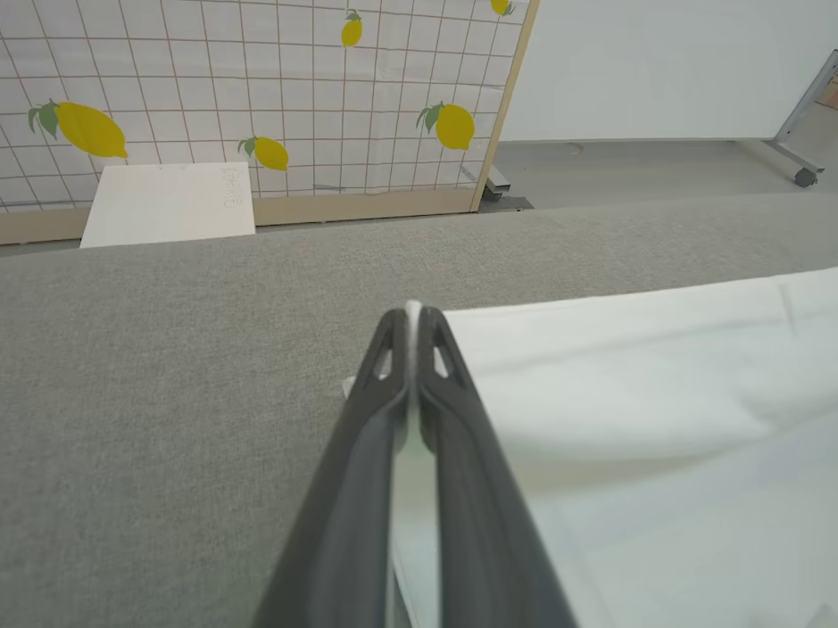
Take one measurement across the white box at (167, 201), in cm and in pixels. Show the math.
True size: about 22.6 cm
Edge pixels: (91, 207), (251, 195)
Size in pixels = sqrt((251 - 91)^2 + (207 - 195)^2) = 160 px
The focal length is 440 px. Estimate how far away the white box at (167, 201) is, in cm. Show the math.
Distance = focal length * true size / size in pixels = 440 * 22.6 / 160 = 62.1 cm
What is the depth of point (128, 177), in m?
0.688
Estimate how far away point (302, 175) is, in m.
0.803
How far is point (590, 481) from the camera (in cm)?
19.8
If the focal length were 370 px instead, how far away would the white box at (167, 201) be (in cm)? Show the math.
Distance = focal length * true size / size in pixels = 370 * 22.6 / 160 = 52.3 cm
